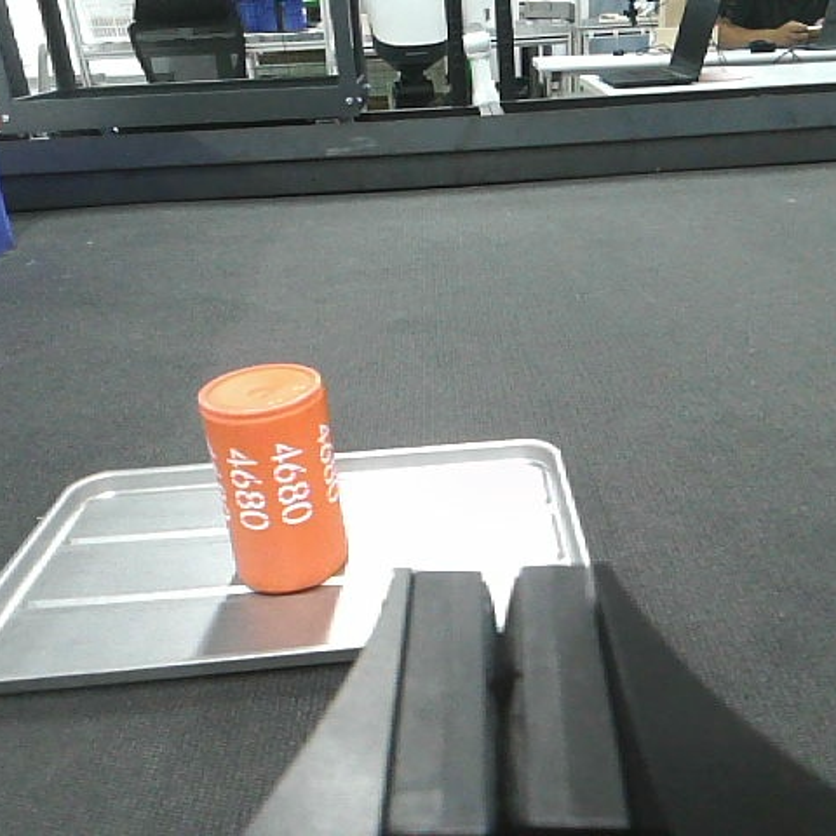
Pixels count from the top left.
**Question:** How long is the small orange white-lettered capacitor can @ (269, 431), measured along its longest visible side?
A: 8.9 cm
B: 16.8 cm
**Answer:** A

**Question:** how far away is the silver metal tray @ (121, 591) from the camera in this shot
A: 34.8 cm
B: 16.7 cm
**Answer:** A

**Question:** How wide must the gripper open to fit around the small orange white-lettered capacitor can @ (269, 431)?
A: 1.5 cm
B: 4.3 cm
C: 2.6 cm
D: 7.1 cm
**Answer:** B

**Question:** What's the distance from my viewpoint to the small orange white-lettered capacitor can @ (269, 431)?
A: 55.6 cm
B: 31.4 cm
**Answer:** B

